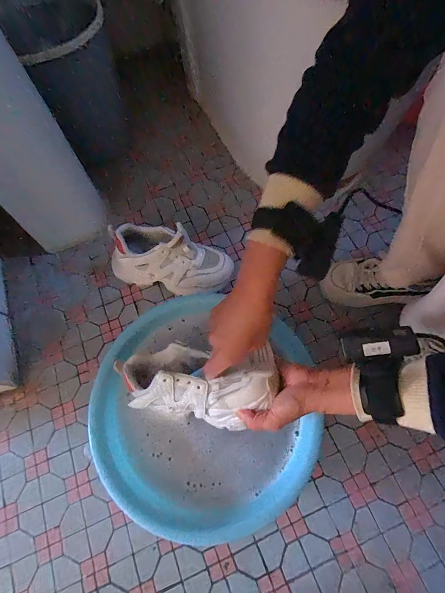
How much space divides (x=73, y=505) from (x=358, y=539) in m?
0.46

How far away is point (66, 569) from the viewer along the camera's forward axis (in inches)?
17.91

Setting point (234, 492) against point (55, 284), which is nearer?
point (234, 492)

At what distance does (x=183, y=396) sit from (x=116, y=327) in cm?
27.4

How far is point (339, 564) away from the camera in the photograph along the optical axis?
1.455 feet

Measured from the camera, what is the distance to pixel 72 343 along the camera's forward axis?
0.59 meters

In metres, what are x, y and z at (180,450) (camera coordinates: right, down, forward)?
(-0.067, 0.242, 0.458)

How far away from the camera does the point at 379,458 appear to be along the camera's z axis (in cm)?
50.0

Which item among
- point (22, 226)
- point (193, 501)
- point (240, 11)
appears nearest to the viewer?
point (193, 501)

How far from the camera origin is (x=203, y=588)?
1.440 feet

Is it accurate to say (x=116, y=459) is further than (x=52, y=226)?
No

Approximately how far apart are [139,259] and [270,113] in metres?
0.45

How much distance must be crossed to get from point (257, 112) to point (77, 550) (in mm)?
893

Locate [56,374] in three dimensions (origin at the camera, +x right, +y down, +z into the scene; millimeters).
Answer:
(-324, 153, 569)

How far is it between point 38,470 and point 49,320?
27.2 cm

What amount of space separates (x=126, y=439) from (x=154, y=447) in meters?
0.04

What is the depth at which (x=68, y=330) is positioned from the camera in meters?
0.60

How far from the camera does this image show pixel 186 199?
2.393 feet

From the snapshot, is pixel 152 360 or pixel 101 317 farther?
pixel 101 317

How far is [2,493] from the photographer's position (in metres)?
0.50

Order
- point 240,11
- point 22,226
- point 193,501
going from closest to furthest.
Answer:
point 193,501 → point 240,11 → point 22,226

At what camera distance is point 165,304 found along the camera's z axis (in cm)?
51.7

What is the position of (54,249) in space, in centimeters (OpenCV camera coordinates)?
(-37.5, -10.4, 65.5)
